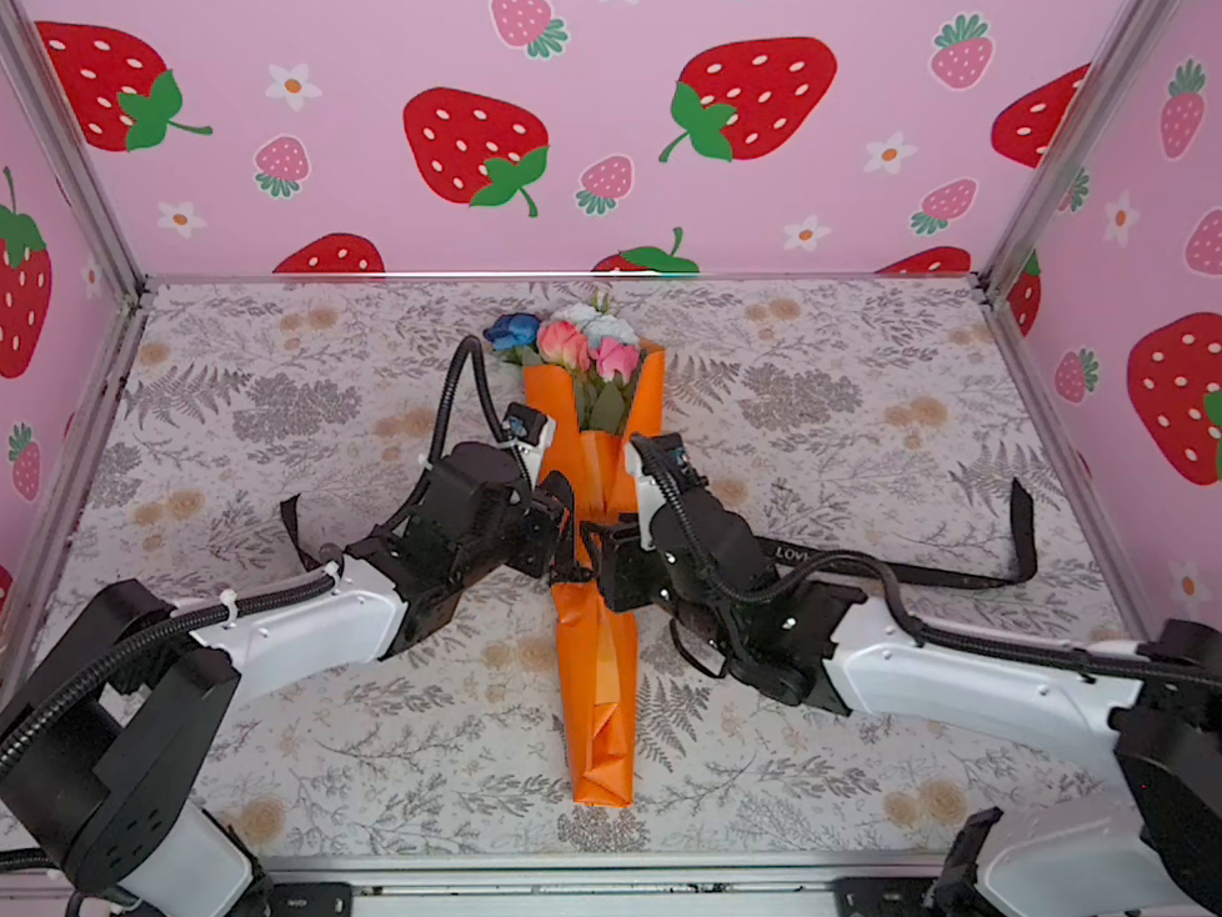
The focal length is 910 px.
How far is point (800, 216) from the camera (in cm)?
121.2
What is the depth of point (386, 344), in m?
1.18
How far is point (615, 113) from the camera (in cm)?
109.2
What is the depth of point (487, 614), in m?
0.94
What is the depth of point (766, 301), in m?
1.23
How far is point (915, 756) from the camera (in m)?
0.85
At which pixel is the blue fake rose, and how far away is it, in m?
(517, 327), 1.119 m
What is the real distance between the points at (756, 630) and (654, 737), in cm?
26.2
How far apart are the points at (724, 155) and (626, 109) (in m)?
0.14
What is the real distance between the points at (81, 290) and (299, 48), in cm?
44.7
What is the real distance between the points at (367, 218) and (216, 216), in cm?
20.0
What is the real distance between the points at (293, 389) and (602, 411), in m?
0.39
